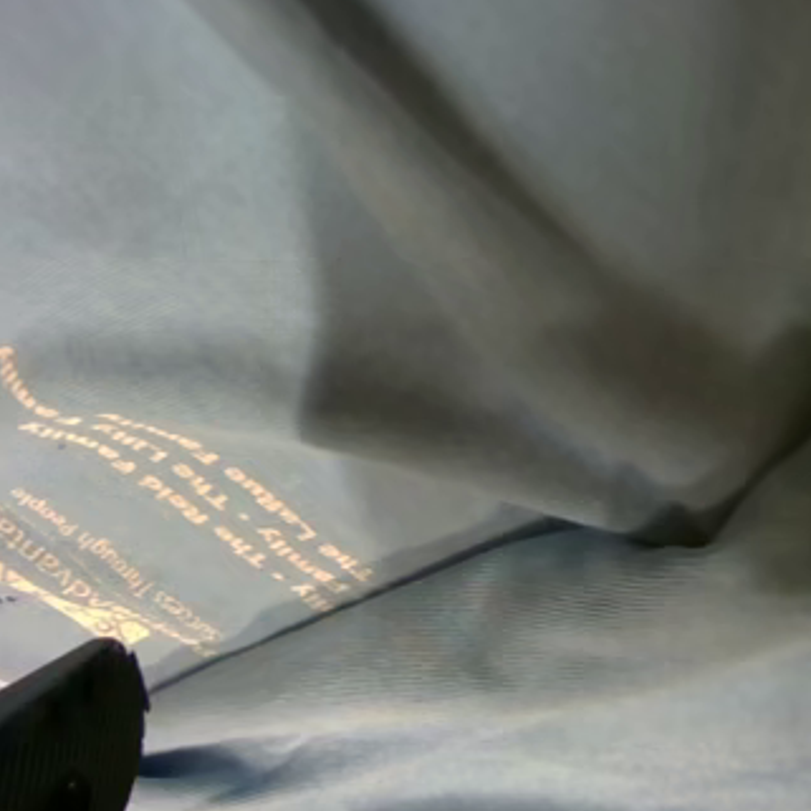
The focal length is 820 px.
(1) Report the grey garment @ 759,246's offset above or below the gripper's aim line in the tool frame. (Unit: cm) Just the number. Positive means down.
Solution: -4.3
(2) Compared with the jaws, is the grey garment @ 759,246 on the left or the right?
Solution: right
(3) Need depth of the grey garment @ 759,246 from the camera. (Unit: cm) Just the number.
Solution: 10.7
